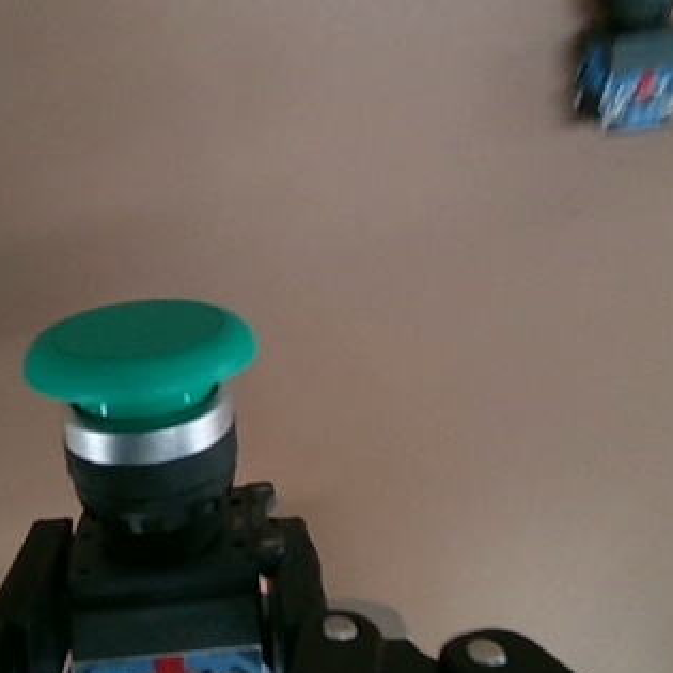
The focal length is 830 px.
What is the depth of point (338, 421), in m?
0.427
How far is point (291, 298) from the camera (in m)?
0.395
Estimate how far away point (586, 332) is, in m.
0.415
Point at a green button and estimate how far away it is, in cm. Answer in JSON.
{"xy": [124, 362], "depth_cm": 13.4}
